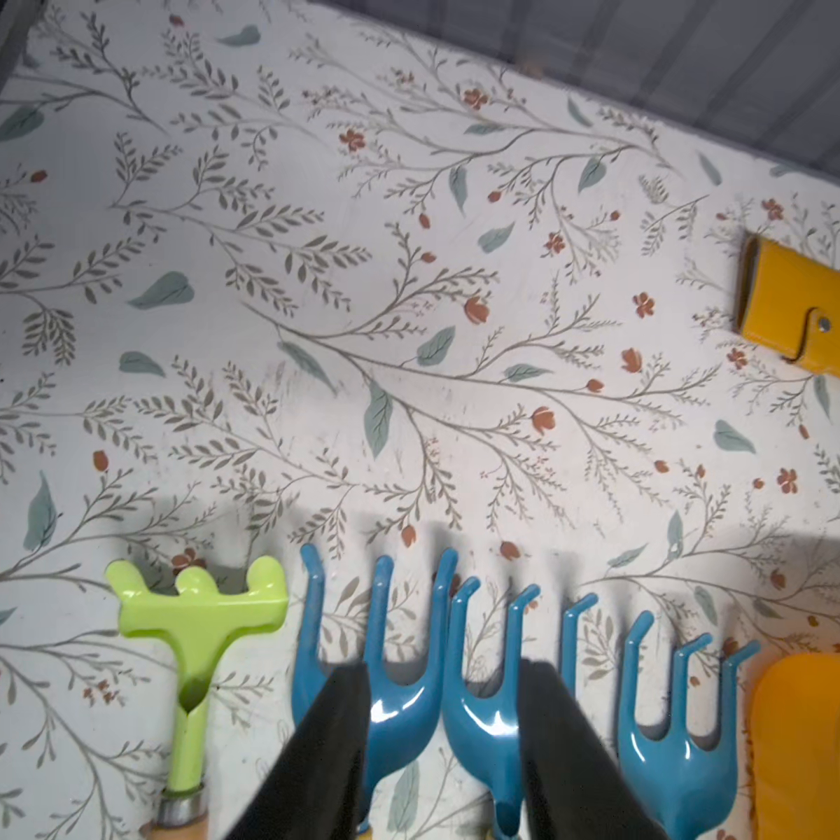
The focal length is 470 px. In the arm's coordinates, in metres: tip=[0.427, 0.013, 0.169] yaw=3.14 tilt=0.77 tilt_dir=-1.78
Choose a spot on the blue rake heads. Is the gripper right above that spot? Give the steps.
Blue rake heads: at (484, 719)
Spot straight below the gripper: (378, 614)
Error right in the image: about 0.053 m
Error up in the image: about -0.047 m
Image right, in the arm's axes = (cos(yaw), sin(yaw)) = (cos(3.14), sin(3.14)) = (-1.000, 0.002)
Image up, in the arm's axes = (-sin(yaw), cos(yaw)) = (-0.002, -1.000)
Move = error right * image right + error up * image up = 0.053 * (-1.000, 0.002) + (-0.047) * (-0.002, -1.000) = (-0.053, 0.047) m
Goal = tip + move = (0.427, 0.013) + (-0.053, 0.047) = (0.374, 0.060) m
Distance to move = sqrt((-0.053)^2 + 0.047^2) = 0.071 m
Lined up (within 0.02 m)? 0.071 >= 0.02, so no
